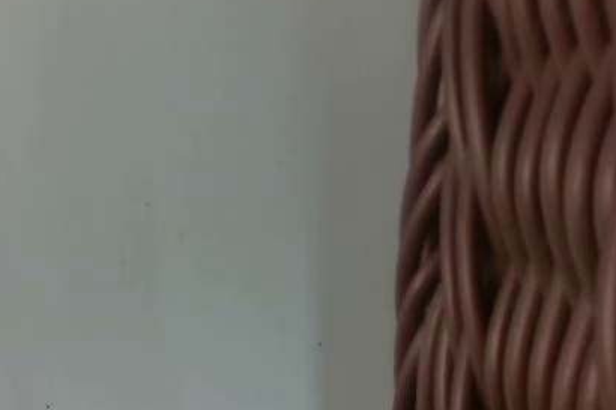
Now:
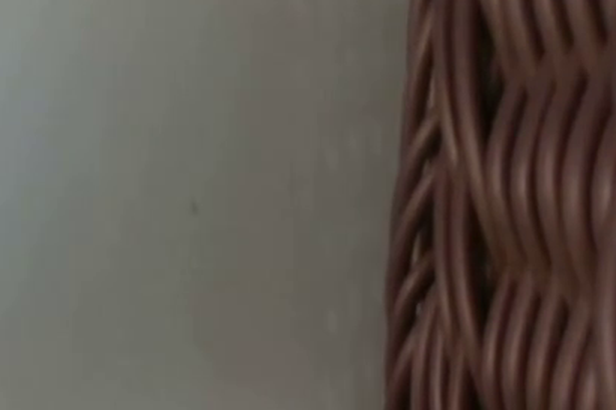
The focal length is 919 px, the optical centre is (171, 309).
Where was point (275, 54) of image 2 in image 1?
out of view
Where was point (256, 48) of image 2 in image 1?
out of view
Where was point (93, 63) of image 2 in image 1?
out of view
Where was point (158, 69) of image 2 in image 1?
out of view
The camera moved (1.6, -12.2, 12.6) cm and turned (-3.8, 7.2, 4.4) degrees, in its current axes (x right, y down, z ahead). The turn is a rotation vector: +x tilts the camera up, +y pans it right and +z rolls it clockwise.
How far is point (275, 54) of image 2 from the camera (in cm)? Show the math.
Match in image 1: out of view, so can't triangulate
Estimated depth: about 15.2 cm
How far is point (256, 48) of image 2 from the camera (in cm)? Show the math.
Match in image 1: out of view, so can't triangulate
Estimated depth: about 15.0 cm
